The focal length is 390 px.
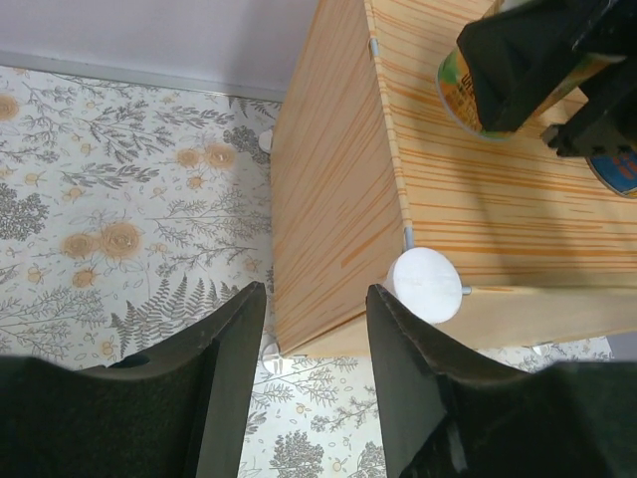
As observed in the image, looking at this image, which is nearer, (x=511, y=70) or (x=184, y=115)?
(x=511, y=70)

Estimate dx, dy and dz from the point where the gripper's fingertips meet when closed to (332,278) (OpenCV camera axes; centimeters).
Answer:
(1.3, 0.7, 14.0)

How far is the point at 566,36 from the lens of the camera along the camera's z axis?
0.503 ft

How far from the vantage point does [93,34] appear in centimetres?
49.2

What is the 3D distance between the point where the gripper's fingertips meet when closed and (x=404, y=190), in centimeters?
8.5

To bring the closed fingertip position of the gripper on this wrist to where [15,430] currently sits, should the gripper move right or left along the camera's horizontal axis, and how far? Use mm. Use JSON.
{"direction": "left", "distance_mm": 25}

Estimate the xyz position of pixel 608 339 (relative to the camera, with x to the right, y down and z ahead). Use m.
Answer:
(0.482, 0.159, 0.640)

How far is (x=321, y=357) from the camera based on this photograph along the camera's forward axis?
1.484 feet

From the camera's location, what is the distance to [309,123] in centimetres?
37.0

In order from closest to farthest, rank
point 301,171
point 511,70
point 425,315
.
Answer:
point 425,315 → point 511,70 → point 301,171

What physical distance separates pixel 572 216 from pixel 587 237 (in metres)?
0.02

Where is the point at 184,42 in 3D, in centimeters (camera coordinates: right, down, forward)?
(-18.6, -27.5, 52.3)

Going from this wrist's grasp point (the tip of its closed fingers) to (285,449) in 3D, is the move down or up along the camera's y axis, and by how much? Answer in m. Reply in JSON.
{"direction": "down", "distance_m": 0.202}

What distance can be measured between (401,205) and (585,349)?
597 millimetres

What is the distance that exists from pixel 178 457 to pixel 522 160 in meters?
0.27

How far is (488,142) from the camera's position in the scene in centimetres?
25.4

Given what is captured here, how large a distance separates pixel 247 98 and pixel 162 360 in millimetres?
572

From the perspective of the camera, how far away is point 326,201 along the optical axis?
0.31 metres

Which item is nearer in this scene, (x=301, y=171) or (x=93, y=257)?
(x=301, y=171)

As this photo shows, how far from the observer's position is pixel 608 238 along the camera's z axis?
0.26 meters

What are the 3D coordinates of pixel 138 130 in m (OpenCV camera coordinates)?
(-0.239, -0.149, 0.504)

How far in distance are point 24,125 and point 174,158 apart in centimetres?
17.2

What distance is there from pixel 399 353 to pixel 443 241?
0.13 meters

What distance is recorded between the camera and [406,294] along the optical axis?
6.67 inches

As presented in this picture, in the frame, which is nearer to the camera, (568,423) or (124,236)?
(568,423)

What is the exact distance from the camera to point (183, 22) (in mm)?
494

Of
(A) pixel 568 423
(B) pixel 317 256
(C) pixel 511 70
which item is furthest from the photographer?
(B) pixel 317 256
